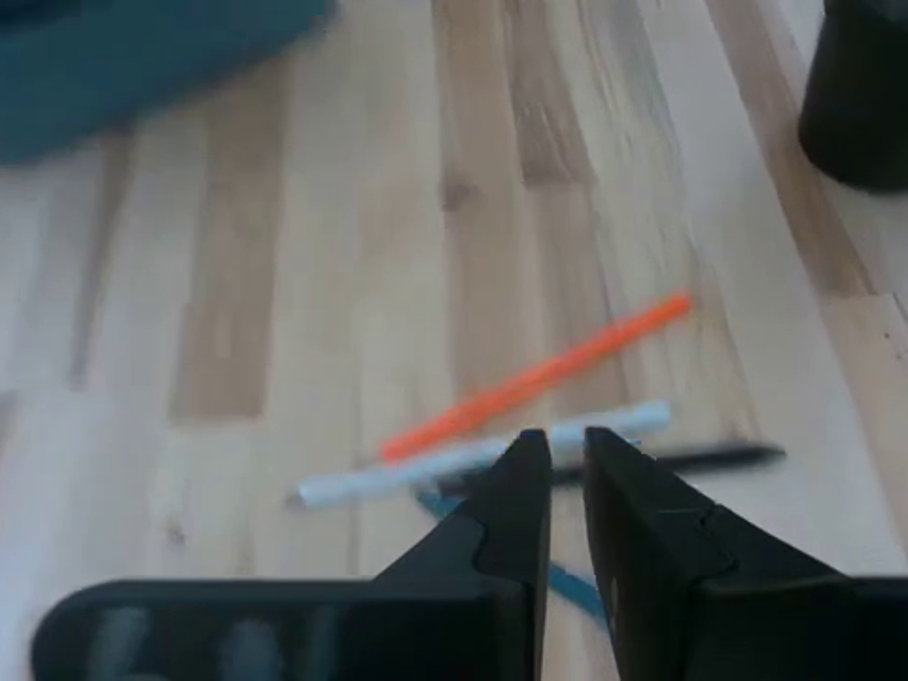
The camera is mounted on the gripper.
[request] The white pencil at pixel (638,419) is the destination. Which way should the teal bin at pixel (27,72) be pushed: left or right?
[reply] right
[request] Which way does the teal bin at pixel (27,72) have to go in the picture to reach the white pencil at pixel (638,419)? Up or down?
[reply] down
